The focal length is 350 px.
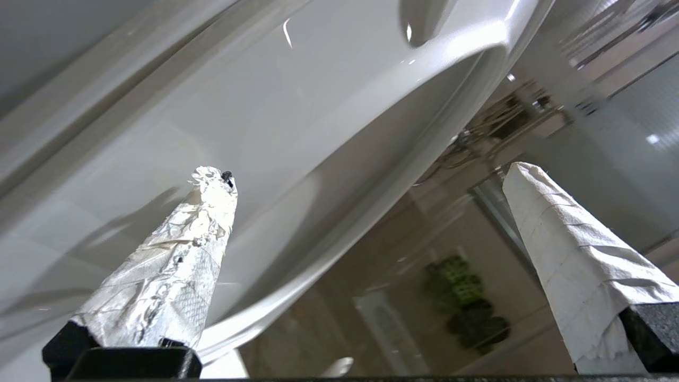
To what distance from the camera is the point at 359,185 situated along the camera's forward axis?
0.347 m

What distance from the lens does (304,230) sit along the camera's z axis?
0.347 meters
